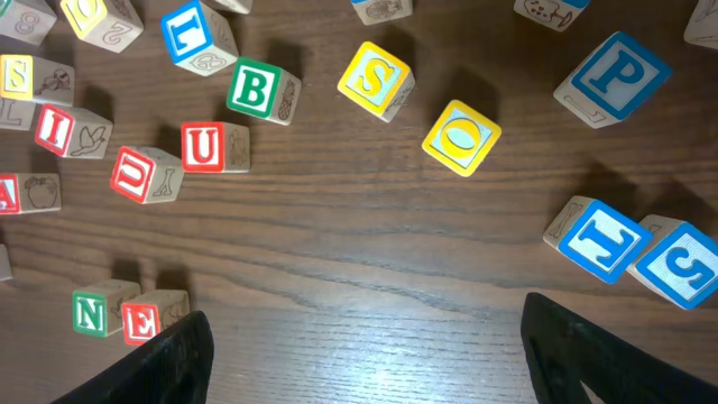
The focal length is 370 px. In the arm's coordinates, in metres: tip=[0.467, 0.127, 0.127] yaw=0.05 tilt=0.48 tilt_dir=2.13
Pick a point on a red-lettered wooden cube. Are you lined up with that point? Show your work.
Red-lettered wooden cube: at (215, 140)
Where the gripper would land: (409, 253)
Error right in the image: about -0.112 m
Error up in the image: about 0.069 m
Image right, in the arm's axes = (cos(yaw), sin(yaw)) = (cos(0.05), sin(0.05)) = (0.999, 0.050)
Image up, in the arm's axes = (-sin(yaw), cos(yaw)) = (-0.050, 0.999)
Move = error right * image right + error up * image up = -0.112 * (0.999, 0.050) + 0.069 * (-0.050, 0.999) = (-0.115, 0.063) m
Target = tip + move = (0.467, 0.127) + (-0.115, 0.063) = (0.352, 0.190) m
Distance to move = sqrt((-0.115)^2 + 0.063^2) = 0.131 m
Lined up (within 0.02 m)? 0.131 >= 0.02, so no
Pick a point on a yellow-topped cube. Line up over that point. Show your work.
Yellow-topped cube: at (377, 82)
Where the gripper would land: (409, 253)
Error right in the image: about -0.013 m
Error up in the image: about 0.096 m
Image right, in the arm's axes = (cos(yaw), sin(yaw)) = (cos(0.05), sin(0.05)) = (0.999, 0.050)
Image up, in the arm's axes = (-sin(yaw), cos(yaw)) = (-0.050, 0.999)
Move = error right * image right + error up * image up = -0.013 * (0.999, 0.050) + 0.096 * (-0.050, 0.999) = (-0.018, 0.095) m
Target = tip + move = (0.467, 0.127) + (-0.018, 0.095) = (0.449, 0.222) m
Distance to move = sqrt((-0.018)^2 + 0.095^2) = 0.097 m
Lined up before moving (within 0.02 m)? 0.097 >= 0.02, so no
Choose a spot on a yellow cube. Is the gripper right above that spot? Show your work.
Yellow cube: at (465, 134)
Where the gripper would land: (409, 253)
Error right in the image: about 0.031 m
Error up in the image: about 0.067 m
Image right, in the arm's axes = (cos(yaw), sin(yaw)) = (cos(0.05), sin(0.05)) = (0.999, 0.050)
Image up, in the arm's axes = (-sin(yaw), cos(yaw)) = (-0.050, 0.999)
Move = error right * image right + error up * image up = 0.031 * (0.999, 0.050) + 0.067 * (-0.050, 0.999) = (0.028, 0.068) m
Target = tip + move = (0.467, 0.127) + (0.028, 0.068) = (0.495, 0.195) m
Distance to move = sqrt(0.028^2 + 0.068^2) = 0.074 m
Lined up (within 0.02 m)? 0.074 >= 0.02, so no
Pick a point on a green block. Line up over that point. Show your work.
Green block: at (258, 76)
Where the gripper would land: (409, 253)
Error right in the image: about -0.082 m
Error up in the image: about 0.103 m
Image right, in the arm's axes = (cos(yaw), sin(yaw)) = (cos(0.05), sin(0.05)) = (0.999, 0.050)
Image up, in the arm's axes = (-sin(yaw), cos(yaw)) = (-0.050, 0.999)
Move = error right * image right + error up * image up = -0.082 * (0.999, 0.050) + 0.103 * (-0.050, 0.999) = (-0.087, 0.099) m
Target = tip + move = (0.467, 0.127) + (-0.087, 0.099) = (0.380, 0.226) m
Distance to move = sqrt((-0.087)^2 + 0.099^2) = 0.132 m
Lined up before moving (within 0.02 m)? 0.132 >= 0.02, so no
